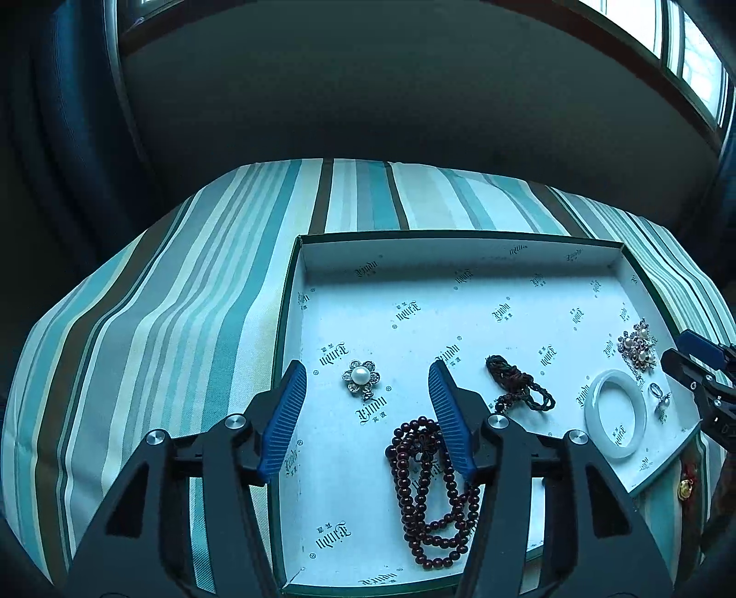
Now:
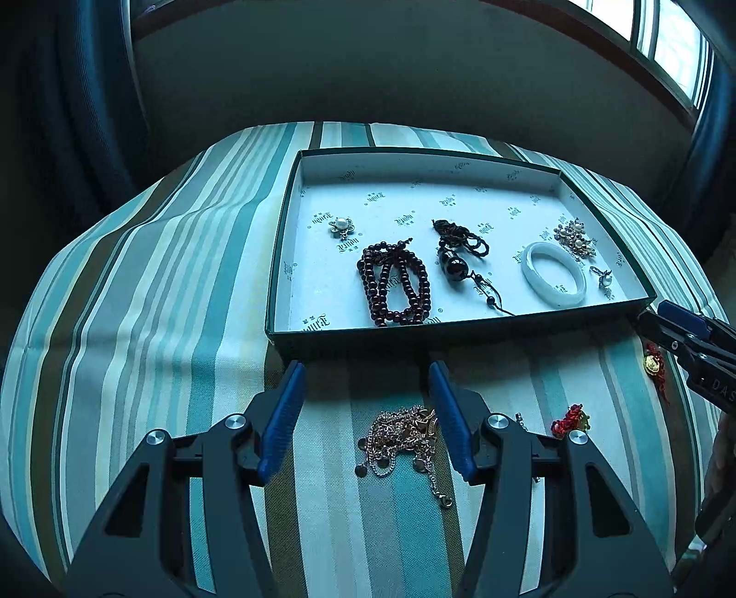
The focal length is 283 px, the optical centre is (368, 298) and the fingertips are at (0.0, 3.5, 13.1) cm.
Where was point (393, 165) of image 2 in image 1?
[430, 253]
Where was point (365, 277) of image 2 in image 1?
[398, 474]
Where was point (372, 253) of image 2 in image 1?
[407, 437]
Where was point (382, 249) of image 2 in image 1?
[420, 426]
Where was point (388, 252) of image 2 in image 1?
[428, 433]
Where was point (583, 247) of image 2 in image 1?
[646, 358]
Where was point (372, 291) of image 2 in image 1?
[406, 498]
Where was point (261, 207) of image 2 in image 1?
[252, 313]
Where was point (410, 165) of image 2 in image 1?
[453, 252]
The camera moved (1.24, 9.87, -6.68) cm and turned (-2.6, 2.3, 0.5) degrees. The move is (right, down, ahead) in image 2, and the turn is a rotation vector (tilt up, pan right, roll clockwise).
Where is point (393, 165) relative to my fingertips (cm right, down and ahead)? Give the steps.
Same point in image 1: (430, 253)
Lens distortion: too large to triangulate
Estimated depth ≈ 27.8 cm
Right of the camera ≈ 2.7 cm
Down from the camera ≈ -14.2 cm
From the fingertips = (right, down, depth) − fingertips = (2.7, -14.2, 27.8) − (0.0, 3.5, 13.1) = (2.7, -17.7, 14.7) cm
Between the fingers? no
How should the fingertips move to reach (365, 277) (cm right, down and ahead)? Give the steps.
Same point in image 1: (398, 474)
Lens distortion: too large to triangulate
Estimated depth ≈ 19.6 cm
Right of the camera = (x − centre x) × depth ÷ focal length = (365 − 368) × 19.6 ÷ 283 = -0.2 cm
Down from the camera = (y − centre y) × depth ÷ focal length = (277 − 298) × 19.6 ÷ 283 = -1.5 cm
From the fingertips = (right, down, depth) − fingertips = (-0.2, -1.5, 19.6) − (0.0, 3.5, 13.1) = (-0.2, -5.0, 6.5) cm
Between the fingers? no
